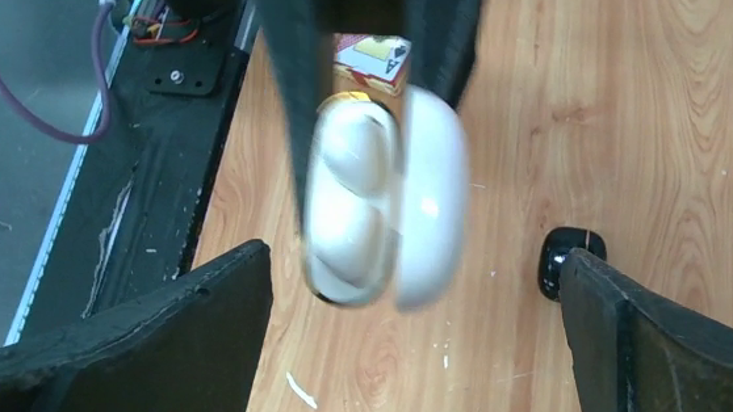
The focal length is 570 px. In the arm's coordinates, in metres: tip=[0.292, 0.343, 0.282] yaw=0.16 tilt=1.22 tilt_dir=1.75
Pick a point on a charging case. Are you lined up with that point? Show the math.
Charging case: at (386, 167)
Where the gripper would land, going straight down: (414, 257)
Error right in the picture ≈ -0.005 m
Error up in the picture ≈ 0.019 m
Picture right, in the arm's axes = (cos(yaw), sin(yaw)) = (cos(0.16), sin(0.16)) = (0.987, 0.159)
Picture up, in the arm's axes = (-sin(yaw), cos(yaw)) = (-0.159, 0.987)
Move = error right * picture right + error up * picture up = -0.005 * (0.987, 0.159) + 0.019 * (-0.159, 0.987) = (-0.008, 0.018) m
Target = tip + move = (0.292, 0.343) + (-0.008, 0.018) = (0.284, 0.361) m
Length of the move = sqrt((-0.008)^2 + 0.018^2) = 0.01970 m
Lined up (within 0.02 m)? 0.01970 < 0.02, so yes
